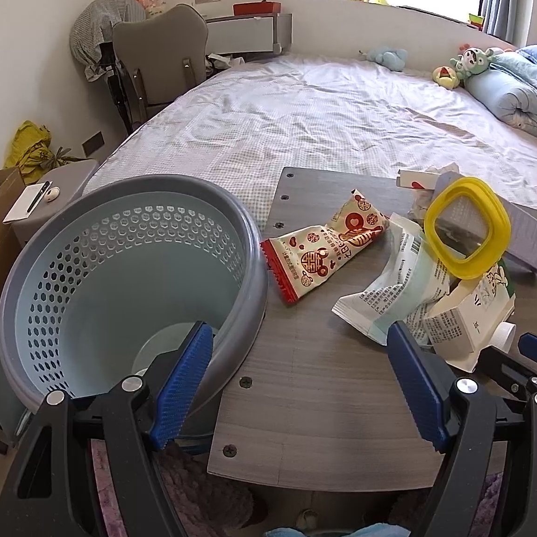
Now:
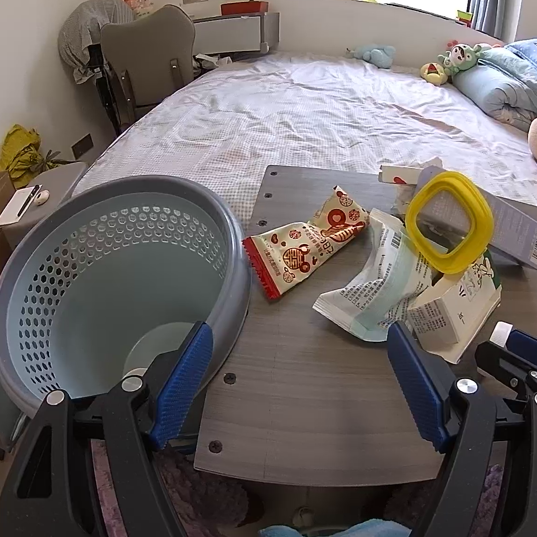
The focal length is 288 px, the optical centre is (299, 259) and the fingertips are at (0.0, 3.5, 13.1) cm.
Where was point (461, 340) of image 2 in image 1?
[477, 350]
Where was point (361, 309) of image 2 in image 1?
[380, 314]
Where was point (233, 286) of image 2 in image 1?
[251, 288]
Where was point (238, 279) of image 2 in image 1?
[256, 281]
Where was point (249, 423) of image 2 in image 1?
[264, 427]
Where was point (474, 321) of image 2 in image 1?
[488, 330]
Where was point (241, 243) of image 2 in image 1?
[259, 245]
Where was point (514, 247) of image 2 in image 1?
[529, 254]
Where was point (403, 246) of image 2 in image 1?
[422, 251]
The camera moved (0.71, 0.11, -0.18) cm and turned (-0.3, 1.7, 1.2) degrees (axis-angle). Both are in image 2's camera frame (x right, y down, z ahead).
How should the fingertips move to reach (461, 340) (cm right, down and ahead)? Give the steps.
Match in image 1: (477, 350)
Lens distortion: too large to triangulate
Depth ≈ 16.7 cm
Right of the camera ≈ 11.0 cm
Down from the camera ≈ 5.5 cm
Offset = (right, down, depth) − fingertips = (11.0, 5.5, 16.7) − (0.0, 3.5, 13.1) = (11.0, 2.0, 3.6) cm
Is that point where the fingertips would close? no
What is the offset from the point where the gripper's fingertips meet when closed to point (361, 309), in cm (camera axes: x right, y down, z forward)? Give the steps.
Match in image 1: (380, 314)
Lens distortion: too large to triangulate
Depth ≈ 18.7 cm
Right of the camera ≈ 4.1 cm
Down from the camera ≈ 3.4 cm
Offset = (right, down, depth) − fingertips = (4.1, 3.4, 18.7) − (0.0, 3.5, 13.1) = (4.1, -0.1, 5.6) cm
Is that point where the fingertips would close? no
